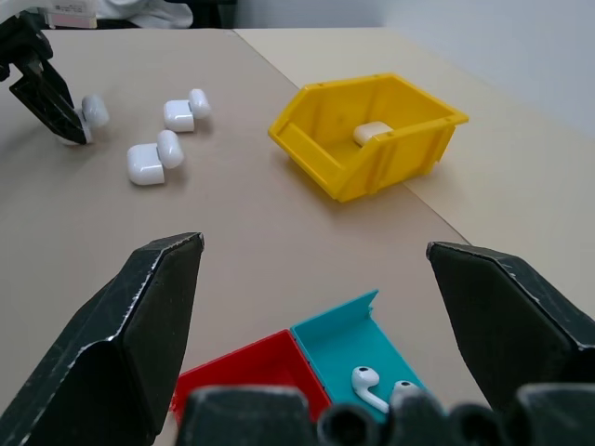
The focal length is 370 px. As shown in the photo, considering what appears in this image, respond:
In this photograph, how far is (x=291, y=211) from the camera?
34.3 cm

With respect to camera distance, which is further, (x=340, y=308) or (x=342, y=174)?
(x=342, y=174)

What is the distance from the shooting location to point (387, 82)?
43.1cm

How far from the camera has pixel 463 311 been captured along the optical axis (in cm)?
8.5

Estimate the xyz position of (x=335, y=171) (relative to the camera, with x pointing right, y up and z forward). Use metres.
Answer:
(0.038, 0.046, 0.330)

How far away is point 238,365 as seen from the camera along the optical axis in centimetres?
20.5

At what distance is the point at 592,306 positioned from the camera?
1.010ft

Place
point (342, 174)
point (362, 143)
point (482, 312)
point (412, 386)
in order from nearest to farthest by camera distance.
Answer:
point (482, 312), point (412, 386), point (342, 174), point (362, 143)

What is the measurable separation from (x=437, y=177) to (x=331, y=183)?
0.529 ft

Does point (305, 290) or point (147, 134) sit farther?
point (147, 134)

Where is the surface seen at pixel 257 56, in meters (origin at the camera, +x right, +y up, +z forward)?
(-0.060, 0.283, 0.623)

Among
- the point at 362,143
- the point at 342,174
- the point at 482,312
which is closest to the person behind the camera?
the point at 482,312

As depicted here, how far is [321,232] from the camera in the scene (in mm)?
327

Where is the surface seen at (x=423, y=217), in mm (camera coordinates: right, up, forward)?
(131, 4, 366)

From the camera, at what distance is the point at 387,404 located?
213 mm

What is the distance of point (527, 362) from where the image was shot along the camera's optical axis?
0.065m

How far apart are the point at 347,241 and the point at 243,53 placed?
1.470 feet

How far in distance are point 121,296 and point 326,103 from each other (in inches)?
14.42

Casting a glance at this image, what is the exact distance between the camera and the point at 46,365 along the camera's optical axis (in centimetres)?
5.4

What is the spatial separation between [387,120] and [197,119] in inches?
8.96

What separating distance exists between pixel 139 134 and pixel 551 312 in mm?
411

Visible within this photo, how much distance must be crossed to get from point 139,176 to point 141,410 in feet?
0.967

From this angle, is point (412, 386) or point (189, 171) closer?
point (412, 386)
